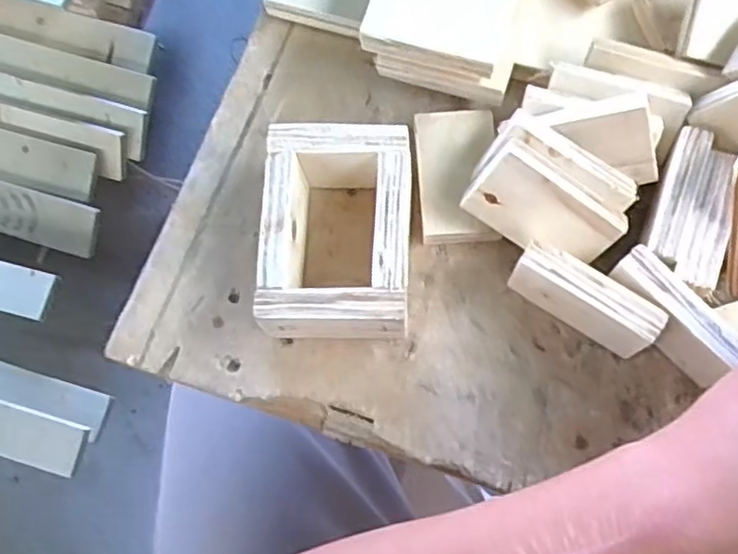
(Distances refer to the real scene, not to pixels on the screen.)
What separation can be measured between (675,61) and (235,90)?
9.50 inches

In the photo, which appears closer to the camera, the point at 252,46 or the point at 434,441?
the point at 434,441

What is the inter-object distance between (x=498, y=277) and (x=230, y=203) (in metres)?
0.15

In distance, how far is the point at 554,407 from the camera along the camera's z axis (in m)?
0.33

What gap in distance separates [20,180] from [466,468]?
31.62 inches

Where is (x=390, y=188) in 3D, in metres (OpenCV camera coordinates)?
(0.010, -0.043, 0.326)

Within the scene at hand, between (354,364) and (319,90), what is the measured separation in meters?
0.16

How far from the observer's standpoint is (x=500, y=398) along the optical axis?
33.6 cm

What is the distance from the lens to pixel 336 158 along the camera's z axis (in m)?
0.35

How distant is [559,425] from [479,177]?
12.9 centimetres

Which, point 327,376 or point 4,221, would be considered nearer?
point 327,376

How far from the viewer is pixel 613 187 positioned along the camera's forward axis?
32.4cm

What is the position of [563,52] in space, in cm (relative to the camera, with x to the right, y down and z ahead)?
(10.9, -12.5, 37.1)

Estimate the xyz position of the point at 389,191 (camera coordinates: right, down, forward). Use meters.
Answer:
(0.010, -0.042, 0.326)

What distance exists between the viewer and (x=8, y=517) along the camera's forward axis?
0.90 metres

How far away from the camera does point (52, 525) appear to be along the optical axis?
0.91 m

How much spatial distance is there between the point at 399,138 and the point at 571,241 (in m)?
0.10

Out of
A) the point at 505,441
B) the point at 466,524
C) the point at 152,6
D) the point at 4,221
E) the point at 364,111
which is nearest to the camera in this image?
the point at 466,524

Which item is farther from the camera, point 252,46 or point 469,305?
point 252,46

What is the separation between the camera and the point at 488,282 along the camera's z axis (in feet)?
1.16

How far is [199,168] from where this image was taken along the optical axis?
1.250 ft

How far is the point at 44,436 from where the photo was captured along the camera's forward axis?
0.81m

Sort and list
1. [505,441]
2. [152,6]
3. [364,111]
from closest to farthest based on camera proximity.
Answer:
[505,441] < [364,111] < [152,6]
